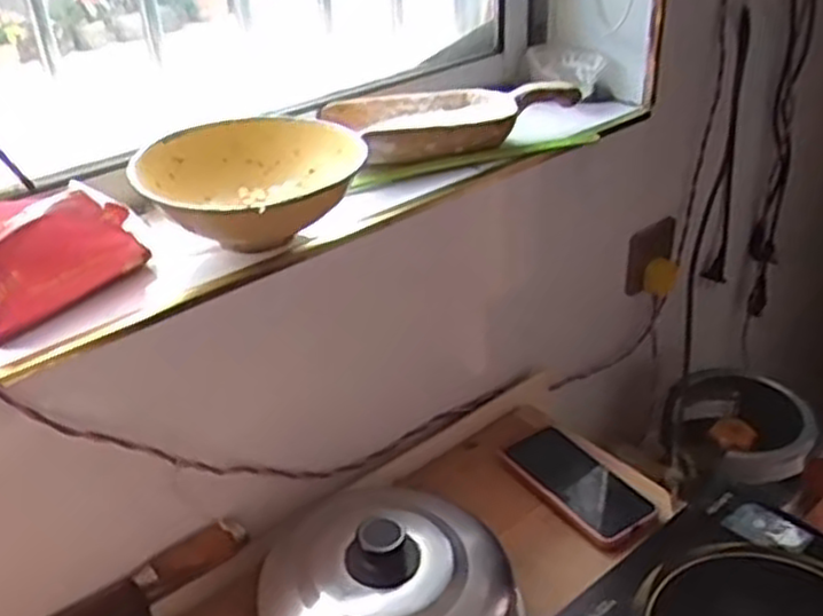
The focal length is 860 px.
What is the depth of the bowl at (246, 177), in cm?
73.0
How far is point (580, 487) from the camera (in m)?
0.877
